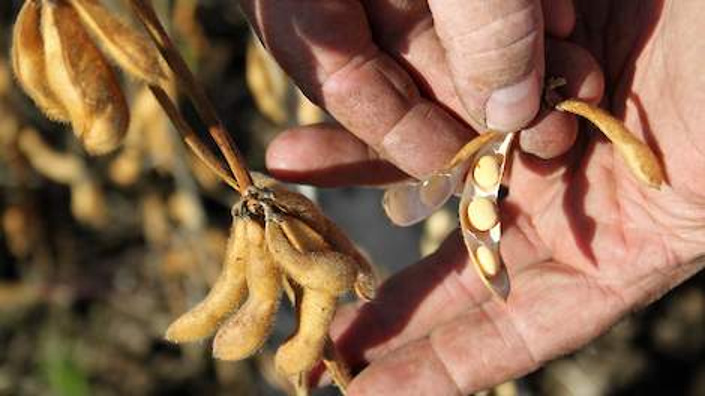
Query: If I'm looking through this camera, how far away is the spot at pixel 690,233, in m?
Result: Seen from the camera, the spot at pixel 690,233 lies at a depth of 0.580 m.
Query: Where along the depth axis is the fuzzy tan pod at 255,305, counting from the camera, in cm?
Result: The range from the camera to the fuzzy tan pod at 255,305 is 48.9 cm.
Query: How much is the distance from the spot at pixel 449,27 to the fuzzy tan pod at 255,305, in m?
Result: The distance of the spot at pixel 449,27 from the fuzzy tan pod at 255,305 is about 0.107 m.
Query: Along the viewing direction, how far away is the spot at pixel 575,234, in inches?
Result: The estimated depth of the spot at pixel 575,234 from the camera is 23.5 in.
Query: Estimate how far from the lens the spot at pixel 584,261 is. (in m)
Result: The camera sees the spot at pixel 584,261 at a depth of 0.594 m.
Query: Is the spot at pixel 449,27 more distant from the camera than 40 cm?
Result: Yes.
